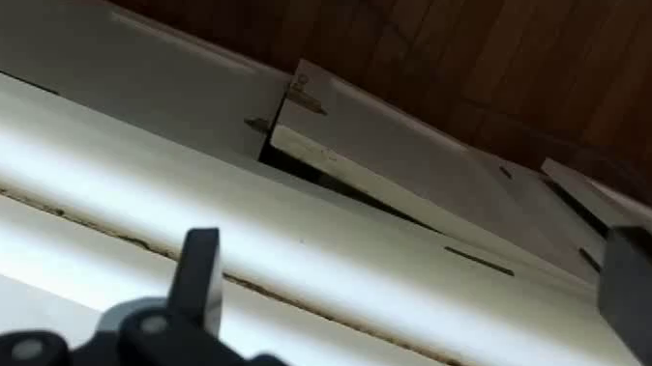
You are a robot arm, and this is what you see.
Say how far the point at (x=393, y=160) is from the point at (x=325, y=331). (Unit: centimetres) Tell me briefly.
Somewhere around 36.7 cm.

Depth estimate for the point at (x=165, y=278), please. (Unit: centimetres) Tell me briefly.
That's 37.5 cm.

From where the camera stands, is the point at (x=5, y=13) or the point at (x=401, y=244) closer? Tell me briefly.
Should be the point at (x=401, y=244).

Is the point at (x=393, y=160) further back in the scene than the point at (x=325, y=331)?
Yes

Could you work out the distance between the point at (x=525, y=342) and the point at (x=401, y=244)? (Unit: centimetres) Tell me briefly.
Close to 8.4 cm.

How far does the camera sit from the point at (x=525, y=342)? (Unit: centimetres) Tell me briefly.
The depth is 39.6 cm.

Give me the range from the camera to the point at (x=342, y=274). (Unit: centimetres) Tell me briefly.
Its depth is about 38.5 cm.

